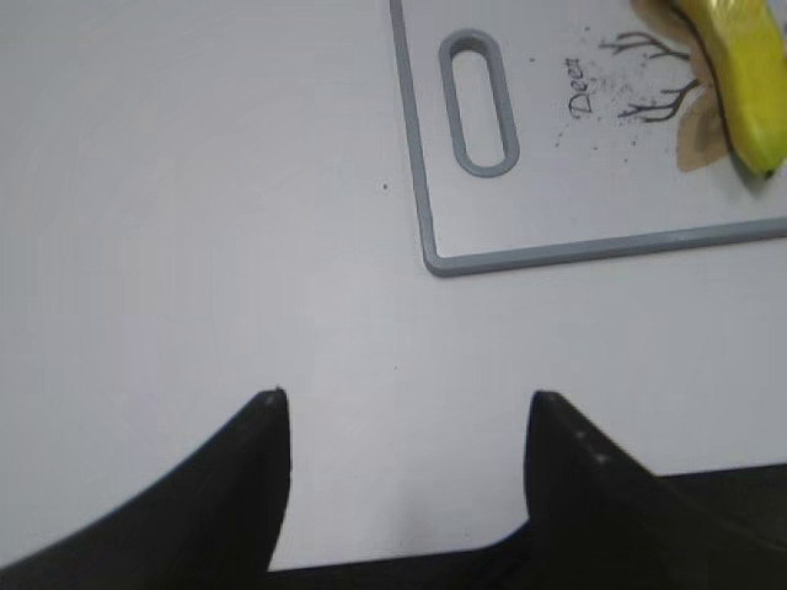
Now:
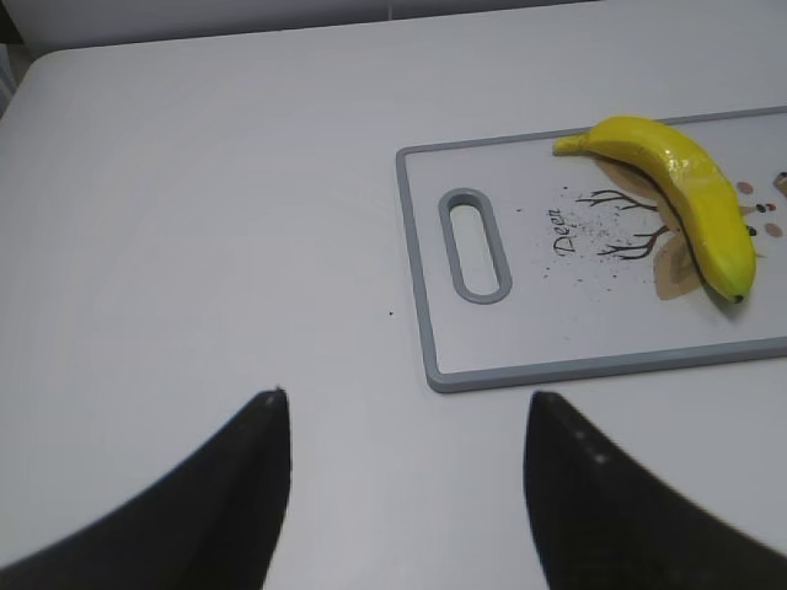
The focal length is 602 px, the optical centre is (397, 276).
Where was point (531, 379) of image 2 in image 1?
[534, 262]
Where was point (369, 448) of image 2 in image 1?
[364, 334]
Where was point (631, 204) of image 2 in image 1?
[660, 51]
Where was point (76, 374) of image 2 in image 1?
[50, 255]
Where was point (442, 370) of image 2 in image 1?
[440, 254]
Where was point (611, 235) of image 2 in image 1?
[635, 91]
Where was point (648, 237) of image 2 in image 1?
[676, 94]
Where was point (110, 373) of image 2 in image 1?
[86, 253]
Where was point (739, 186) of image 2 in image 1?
[785, 29]
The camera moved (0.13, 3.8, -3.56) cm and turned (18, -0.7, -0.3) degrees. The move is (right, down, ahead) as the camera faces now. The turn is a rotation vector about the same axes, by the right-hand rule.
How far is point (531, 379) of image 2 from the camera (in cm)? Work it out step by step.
Match in image 1: (534, 262)
Lens distortion: small
Without the rotation = (534, 262) rotated by (-18, 0.7, 0.3) degrees = (548, 457)
Disparity in y = 457 − 379 = 78 px
Pixels from centre = 457 − 276 = 181 px
Depth = (focal length × move down − pixels from centre × move ahead) ÷ disparity = (602 × 3.8 − 181 × (-3.56)) ÷ 78 = (2287.6 − (-644.36)) ÷ 78 = 2931.96 ÷ 78 = 37.6 cm
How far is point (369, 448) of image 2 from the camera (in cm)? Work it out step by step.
Match in image 1: (364, 334)
Lens distortion: small
Without the rotation = (364, 334) rotated by (-18, 0.7, 0.3) degrees = (368, 538)
Disparity in y = 538 − 448 = 90 px
Pixels from centre = 538 − 276 = 262 px
Depth = (focal length × move down − pixels from centre × move ahead) ÷ disparity = (602 × 3.8 − 262 × (-3.56)) ÷ 90 = (2287.6 − (-932.72)) ÷ 90 = 3220.32 ÷ 90 = 35.8 cm
